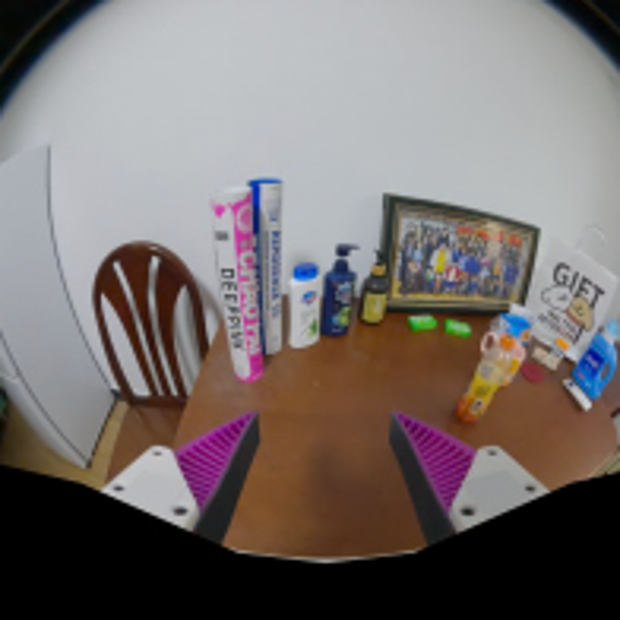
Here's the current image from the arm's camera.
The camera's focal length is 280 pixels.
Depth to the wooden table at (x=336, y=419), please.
51.1 cm
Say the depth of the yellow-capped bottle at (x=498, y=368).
40.2 cm
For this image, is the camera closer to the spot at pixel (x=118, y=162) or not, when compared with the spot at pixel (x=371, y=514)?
No
